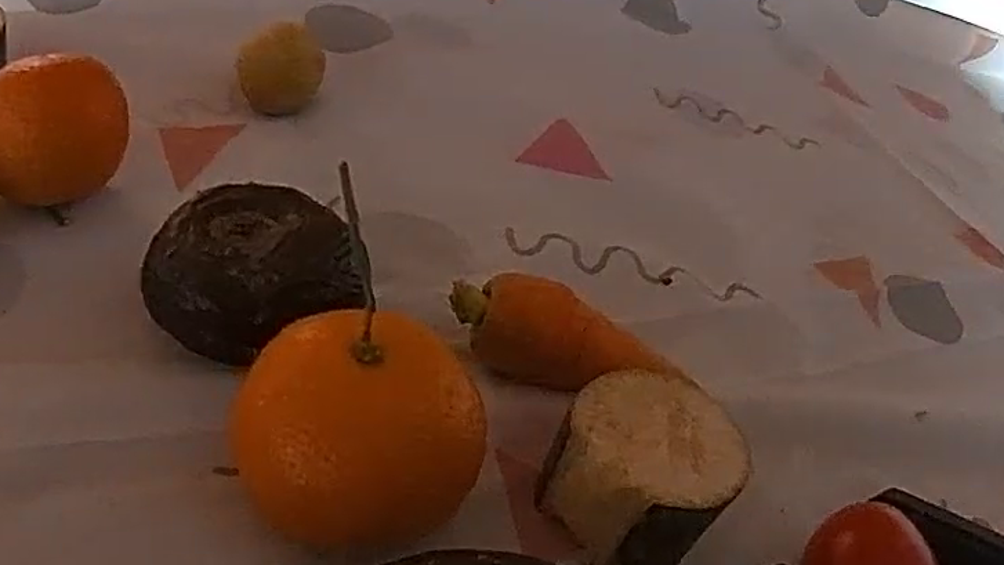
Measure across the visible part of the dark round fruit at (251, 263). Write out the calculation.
Actual size ≈ 4.2 cm
Edge pixels: (152, 316), (338, 217)
Size in pixels = sqrt((338 - 152)^2 + (316 - 217)^2) = 211 px
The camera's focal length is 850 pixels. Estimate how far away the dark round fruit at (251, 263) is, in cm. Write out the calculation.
Depth = focal length * actual size / size in pixels = 850 * 4.2 / 211 = 16.9 cm
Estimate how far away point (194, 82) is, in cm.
23.2
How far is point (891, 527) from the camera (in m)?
0.137
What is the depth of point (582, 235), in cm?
21.4
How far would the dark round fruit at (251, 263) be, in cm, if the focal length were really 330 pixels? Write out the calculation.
Depth = focal length * actual size / size in pixels = 330 * 4.2 / 211 = 6.6 cm
